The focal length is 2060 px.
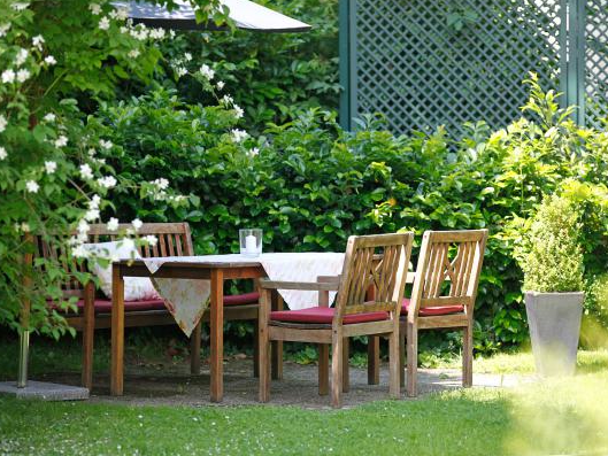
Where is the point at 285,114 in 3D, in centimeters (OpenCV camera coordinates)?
(-16, -97, 1757)

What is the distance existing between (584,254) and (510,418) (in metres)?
4.83

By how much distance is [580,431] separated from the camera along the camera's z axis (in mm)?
8509

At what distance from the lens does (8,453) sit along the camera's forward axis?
792 centimetres

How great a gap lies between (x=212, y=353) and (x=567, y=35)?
741 cm

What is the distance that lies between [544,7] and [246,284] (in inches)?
188

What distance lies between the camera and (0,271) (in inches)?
322

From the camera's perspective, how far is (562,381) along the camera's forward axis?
444 inches

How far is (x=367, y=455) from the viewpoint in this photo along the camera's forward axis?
25.8 ft

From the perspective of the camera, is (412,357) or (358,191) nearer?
(412,357)

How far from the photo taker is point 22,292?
8.32 m

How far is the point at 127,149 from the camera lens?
13.5 meters

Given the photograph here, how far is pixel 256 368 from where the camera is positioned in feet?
40.4

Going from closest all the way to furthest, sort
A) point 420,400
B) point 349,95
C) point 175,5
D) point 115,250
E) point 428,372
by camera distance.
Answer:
point 115,250
point 175,5
point 420,400
point 428,372
point 349,95

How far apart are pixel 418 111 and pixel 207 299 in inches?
256

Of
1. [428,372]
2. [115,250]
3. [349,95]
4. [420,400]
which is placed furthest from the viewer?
[349,95]

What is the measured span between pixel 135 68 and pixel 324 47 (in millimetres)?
12122

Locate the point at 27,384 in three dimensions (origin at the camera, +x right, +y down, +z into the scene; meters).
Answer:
(-1.43, 0.81, 10.63)

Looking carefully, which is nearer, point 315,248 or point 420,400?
point 420,400

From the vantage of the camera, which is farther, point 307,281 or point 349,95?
point 349,95

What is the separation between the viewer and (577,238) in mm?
13471

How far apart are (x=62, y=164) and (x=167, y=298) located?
378cm

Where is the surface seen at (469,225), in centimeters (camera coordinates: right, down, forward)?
(110, -2, 1372)
